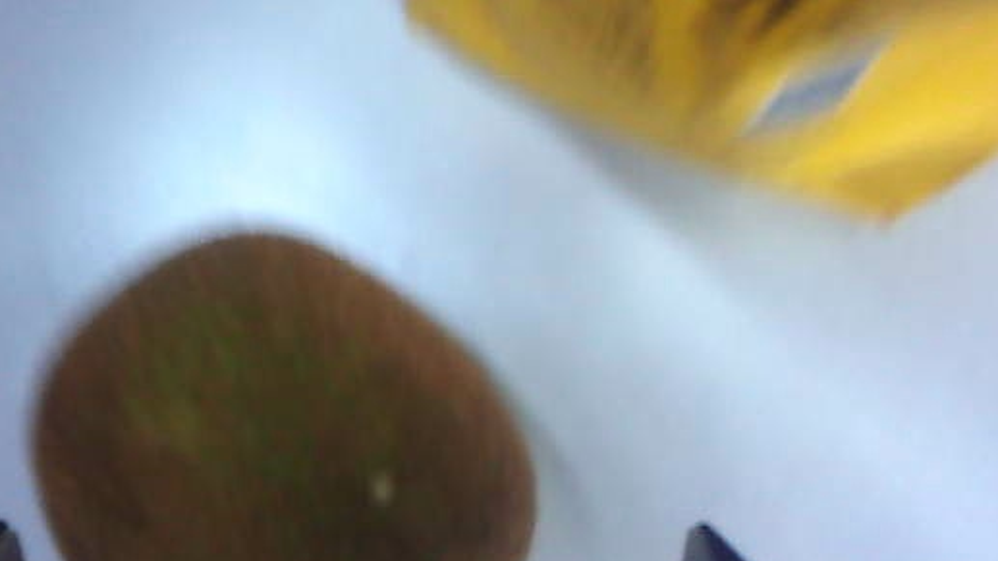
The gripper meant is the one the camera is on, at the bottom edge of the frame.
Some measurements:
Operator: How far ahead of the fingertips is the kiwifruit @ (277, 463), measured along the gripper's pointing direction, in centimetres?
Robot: Approximately 1.3 centimetres.
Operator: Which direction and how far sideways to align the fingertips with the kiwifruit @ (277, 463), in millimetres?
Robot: 10 millimetres left, more or less.
